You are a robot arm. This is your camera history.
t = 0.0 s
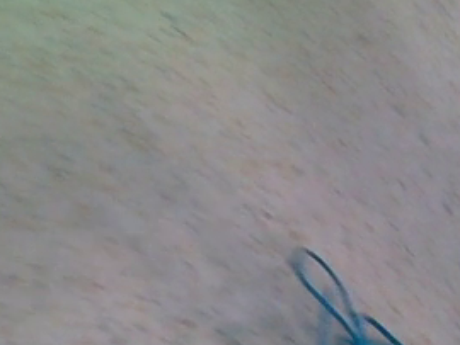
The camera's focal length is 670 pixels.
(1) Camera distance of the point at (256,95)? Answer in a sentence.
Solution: It's roughly 31.7 cm from the lens.
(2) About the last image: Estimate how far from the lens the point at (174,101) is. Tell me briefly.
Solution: Depth: 30.0 cm.
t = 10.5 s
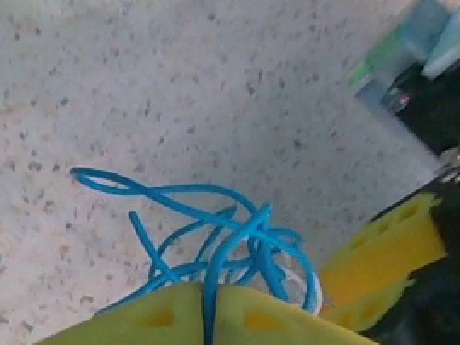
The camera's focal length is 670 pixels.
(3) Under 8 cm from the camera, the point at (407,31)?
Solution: no
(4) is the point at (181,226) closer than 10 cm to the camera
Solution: no
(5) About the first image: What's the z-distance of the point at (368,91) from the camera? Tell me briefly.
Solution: 34.4 cm.
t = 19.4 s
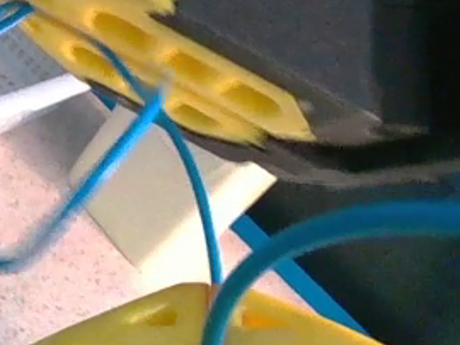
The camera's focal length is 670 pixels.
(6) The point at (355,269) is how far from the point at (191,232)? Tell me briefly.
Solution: Best guess: 25.0 cm.
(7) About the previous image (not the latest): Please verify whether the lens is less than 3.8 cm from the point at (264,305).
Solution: no
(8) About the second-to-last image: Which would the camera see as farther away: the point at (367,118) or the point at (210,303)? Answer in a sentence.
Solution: The more distant is the point at (367,118).
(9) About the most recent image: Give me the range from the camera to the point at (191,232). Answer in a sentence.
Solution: Its depth is about 52.1 cm.
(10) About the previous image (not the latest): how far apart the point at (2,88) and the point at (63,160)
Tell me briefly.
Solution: Straight line: 3.6 cm.
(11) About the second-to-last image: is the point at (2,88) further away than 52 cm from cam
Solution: no
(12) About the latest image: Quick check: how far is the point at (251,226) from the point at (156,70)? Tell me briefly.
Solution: Straight line: 60.0 cm.
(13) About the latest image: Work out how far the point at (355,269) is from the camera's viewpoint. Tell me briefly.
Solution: 70.8 cm or so.
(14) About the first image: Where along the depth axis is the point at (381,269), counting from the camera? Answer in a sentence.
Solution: The camera is 30.8 cm from the point at (381,269).
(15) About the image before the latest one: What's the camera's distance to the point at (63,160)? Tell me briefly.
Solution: Looks like 25.0 cm.
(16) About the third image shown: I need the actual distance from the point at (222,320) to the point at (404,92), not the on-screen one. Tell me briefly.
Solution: Roughly 5.3 cm.
